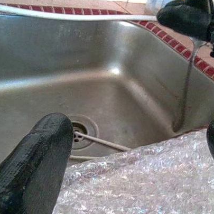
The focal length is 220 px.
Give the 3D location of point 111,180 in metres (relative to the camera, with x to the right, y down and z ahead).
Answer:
(0.003, 0.049, 0.138)

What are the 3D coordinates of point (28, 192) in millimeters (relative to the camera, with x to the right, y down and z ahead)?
(-22, 25, 62)

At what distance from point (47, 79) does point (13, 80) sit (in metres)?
0.064

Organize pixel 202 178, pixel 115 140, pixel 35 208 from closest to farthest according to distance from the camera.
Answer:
1. pixel 35 208
2. pixel 202 178
3. pixel 115 140

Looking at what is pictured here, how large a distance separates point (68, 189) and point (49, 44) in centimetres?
34.1

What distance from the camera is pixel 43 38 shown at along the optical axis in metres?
0.401

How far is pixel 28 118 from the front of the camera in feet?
1.299

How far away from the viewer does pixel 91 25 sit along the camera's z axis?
0.426 meters

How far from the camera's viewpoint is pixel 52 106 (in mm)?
427

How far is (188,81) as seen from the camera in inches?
14.96

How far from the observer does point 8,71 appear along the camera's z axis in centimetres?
41.2

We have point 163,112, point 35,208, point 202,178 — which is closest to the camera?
point 35,208

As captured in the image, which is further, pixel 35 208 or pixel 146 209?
pixel 146 209

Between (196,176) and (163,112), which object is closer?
(196,176)

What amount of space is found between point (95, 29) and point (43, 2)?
4.11 inches

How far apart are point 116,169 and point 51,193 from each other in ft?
0.241

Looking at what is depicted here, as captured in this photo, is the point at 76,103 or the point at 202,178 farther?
the point at 76,103

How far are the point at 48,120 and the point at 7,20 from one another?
327 millimetres

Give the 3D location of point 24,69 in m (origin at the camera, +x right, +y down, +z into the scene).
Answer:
(-0.158, -0.071, 0.426)

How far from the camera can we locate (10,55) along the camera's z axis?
395 millimetres

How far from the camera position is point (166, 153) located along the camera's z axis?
0.164 m

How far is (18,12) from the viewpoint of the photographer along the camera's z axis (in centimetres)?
35.6

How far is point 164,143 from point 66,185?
0.084 metres
